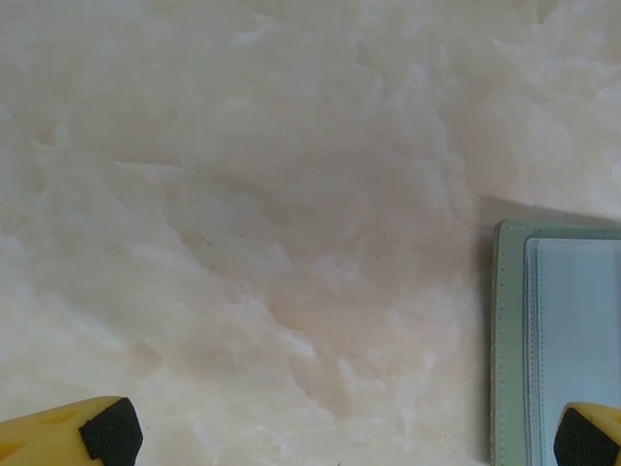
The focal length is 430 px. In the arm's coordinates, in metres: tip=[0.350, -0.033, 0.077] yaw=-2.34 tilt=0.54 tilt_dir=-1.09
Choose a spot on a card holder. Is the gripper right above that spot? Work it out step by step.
Card holder: at (609, 305)
Where the gripper would land: (311, 368)
Gap right in the picture ≈ 0.112 m
Gap up in the picture ≈ 0.024 m
Picture right, in the arm's axes = (cos(yaw), sin(yaw)) = (cos(-2.34), sin(-2.34)) = (-0.696, -0.718)
Picture up, in the arm's axes = (-sin(yaw), cos(yaw)) = (0.718, -0.696)
Move = gap right × picture right + gap up × picture up = 0.112 × (-0.696, -0.718) + 0.024 × (0.718, -0.696) = (-0.061, -0.097) m
New position = tip + move = (0.350, -0.033) + (-0.061, -0.097) = (0.289, -0.130) m
Length of the move = √((-0.061)² + (-0.097)²) = 0.115 m
Lined up (within 0.02 m)? 0.115 ≥ 0.02, so no
